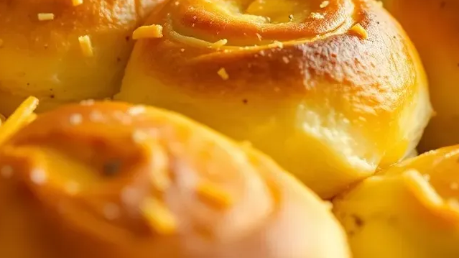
How far is the golden brown bread roll located at x=286, y=70 from me, looking through this camera? Tell me briefly.
Looks like 12.2 in.
